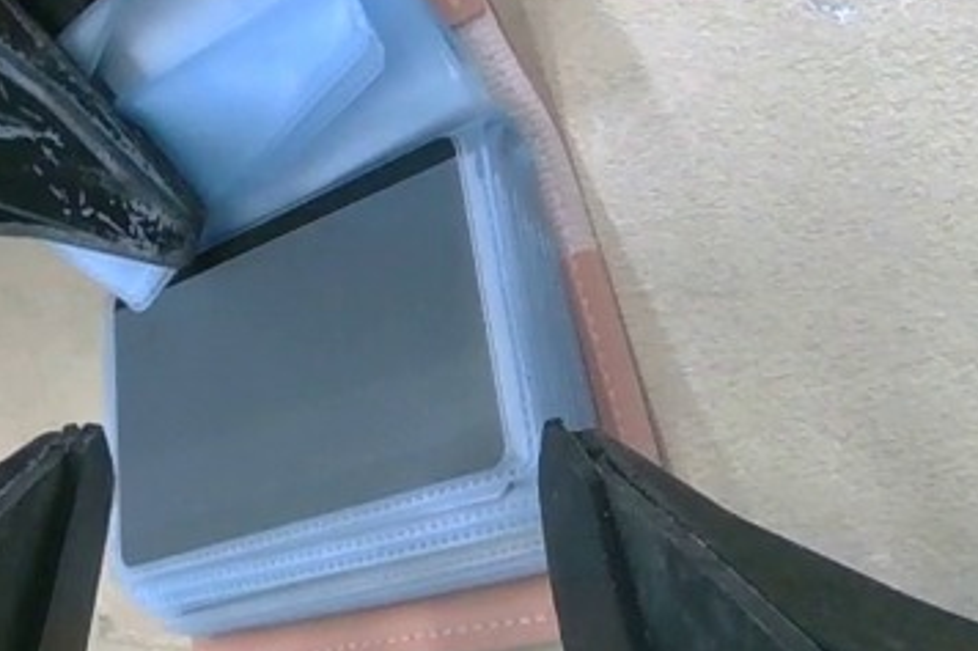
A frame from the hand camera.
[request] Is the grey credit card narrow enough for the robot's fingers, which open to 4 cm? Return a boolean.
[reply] false
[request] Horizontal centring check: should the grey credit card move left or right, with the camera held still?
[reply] right
